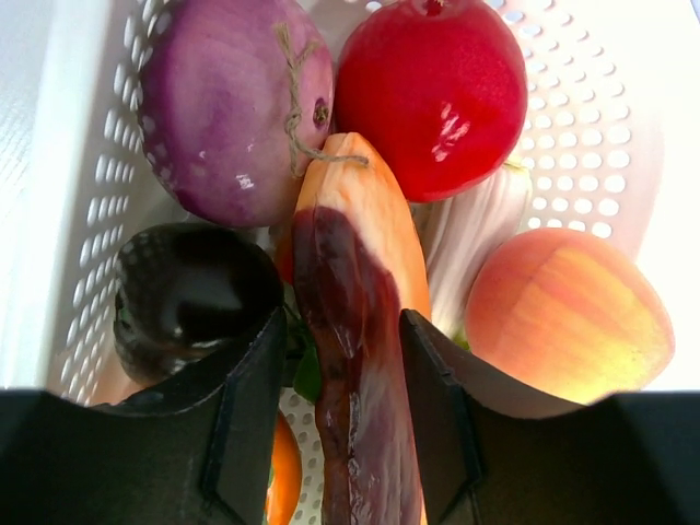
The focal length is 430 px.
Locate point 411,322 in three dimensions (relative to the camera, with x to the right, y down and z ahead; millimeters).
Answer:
(18, 17, 131)

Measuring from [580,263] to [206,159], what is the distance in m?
0.138

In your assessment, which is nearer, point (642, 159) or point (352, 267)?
point (352, 267)

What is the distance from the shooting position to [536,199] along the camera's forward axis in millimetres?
241

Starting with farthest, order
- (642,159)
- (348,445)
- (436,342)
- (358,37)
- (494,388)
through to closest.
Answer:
1. (642,159)
2. (358,37)
3. (348,445)
4. (436,342)
5. (494,388)

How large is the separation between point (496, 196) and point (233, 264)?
12.4cm

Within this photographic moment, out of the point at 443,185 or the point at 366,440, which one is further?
the point at 443,185

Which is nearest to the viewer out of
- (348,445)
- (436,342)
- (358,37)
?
(436,342)

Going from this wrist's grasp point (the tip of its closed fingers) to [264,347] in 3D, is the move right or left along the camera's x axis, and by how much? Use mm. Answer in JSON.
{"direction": "left", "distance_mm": 21}

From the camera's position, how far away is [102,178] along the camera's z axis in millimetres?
113

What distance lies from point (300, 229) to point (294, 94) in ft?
0.133

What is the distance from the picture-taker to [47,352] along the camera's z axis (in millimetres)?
103

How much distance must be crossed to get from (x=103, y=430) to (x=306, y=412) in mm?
172

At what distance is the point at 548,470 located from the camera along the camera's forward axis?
0.050 metres

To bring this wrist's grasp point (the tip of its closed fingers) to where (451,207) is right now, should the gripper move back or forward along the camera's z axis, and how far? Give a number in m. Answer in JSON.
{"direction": "forward", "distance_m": 0.053}

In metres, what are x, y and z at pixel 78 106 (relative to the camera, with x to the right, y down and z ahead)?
(-0.059, -0.034, 0.090)

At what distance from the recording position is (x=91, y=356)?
0.499 feet

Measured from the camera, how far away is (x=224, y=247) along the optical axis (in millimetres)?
143

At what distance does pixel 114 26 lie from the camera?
93 mm

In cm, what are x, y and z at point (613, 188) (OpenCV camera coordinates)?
(12.9, -3.8, 20.9)

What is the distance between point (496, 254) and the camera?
18.7cm

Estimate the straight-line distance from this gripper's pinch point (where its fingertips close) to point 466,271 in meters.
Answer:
0.077

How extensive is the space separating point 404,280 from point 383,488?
0.212 ft

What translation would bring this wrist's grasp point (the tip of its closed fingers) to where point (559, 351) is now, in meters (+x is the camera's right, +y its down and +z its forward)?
(0.080, 0.013, 0.009)

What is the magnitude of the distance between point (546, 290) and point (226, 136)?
0.410 ft

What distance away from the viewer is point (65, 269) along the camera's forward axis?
0.333ft

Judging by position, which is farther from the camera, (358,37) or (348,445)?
(358,37)
